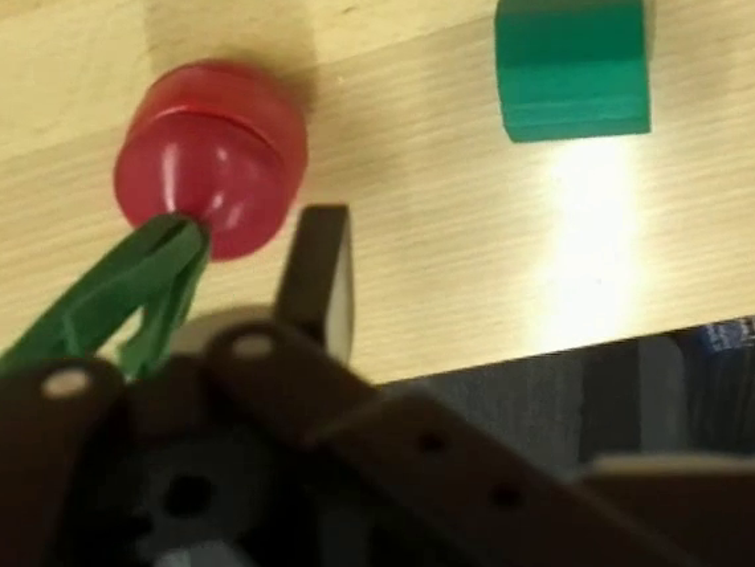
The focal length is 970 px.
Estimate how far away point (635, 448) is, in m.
1.584
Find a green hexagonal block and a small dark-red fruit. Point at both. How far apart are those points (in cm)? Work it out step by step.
Green hexagonal block: pixel (574, 62), depth ≈ 23.7 cm
Small dark-red fruit: pixel (215, 153), depth ≈ 25.1 cm
Gap in the image plane ≈ 9.4 cm
Depth gap = 25.1 - 23.7 = 1.4 cm
Straight-line distance = √(gap in the image plane² + depth gap²) = √(9.4² + 1.4²) = 9.5 cm
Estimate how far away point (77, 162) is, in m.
0.319
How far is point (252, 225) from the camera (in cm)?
25.9
